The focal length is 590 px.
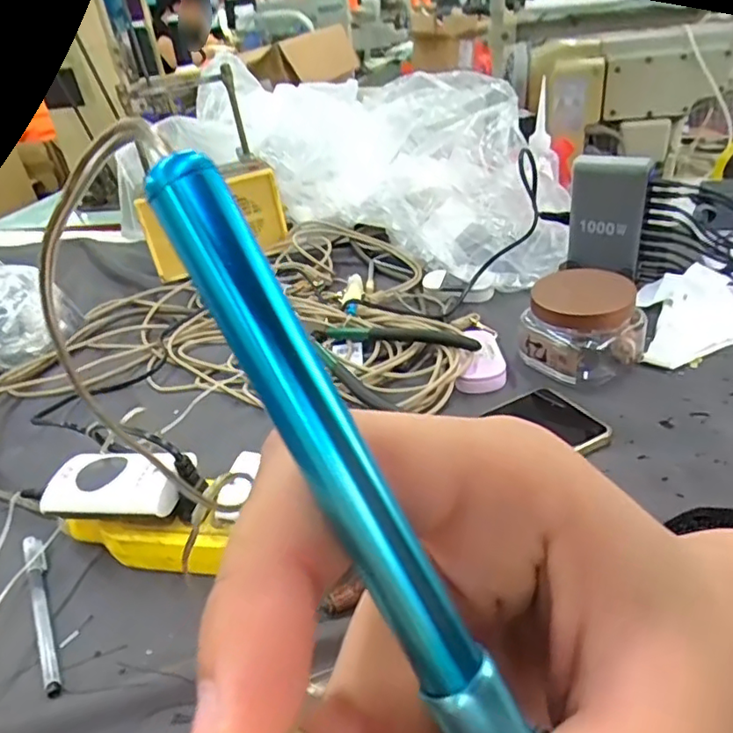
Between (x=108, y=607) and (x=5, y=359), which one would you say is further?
(x=5, y=359)

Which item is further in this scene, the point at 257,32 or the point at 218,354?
the point at 257,32

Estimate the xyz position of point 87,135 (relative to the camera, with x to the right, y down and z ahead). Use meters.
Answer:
(-0.617, -0.510, 1.301)

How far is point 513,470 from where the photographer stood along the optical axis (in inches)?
3.55

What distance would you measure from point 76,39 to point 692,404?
4.387 feet

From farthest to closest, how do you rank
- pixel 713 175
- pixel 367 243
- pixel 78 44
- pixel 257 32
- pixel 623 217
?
1. pixel 257 32
2. pixel 78 44
3. pixel 713 175
4. pixel 367 243
5. pixel 623 217

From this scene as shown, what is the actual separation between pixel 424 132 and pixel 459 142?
12.1cm

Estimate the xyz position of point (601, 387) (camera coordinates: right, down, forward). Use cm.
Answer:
(20.2, 1.8, 50.5)

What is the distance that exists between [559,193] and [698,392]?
0.975ft

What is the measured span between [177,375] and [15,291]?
21.0cm

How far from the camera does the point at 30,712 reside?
12.65 inches

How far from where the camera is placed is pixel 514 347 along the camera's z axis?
55.4 cm

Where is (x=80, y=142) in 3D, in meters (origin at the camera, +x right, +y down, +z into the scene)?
(-0.635, -0.497, 1.306)

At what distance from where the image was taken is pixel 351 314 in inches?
23.79

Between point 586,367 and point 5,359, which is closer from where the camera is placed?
point 586,367

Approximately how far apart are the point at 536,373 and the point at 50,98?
4.245 feet

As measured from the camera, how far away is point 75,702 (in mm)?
322

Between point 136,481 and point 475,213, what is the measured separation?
1.614 feet

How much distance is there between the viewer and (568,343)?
0.495 m

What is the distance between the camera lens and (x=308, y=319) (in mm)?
636

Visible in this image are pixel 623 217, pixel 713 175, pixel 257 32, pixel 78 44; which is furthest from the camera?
pixel 257 32

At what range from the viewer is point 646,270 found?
2.046ft

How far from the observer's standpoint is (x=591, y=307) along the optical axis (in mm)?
478
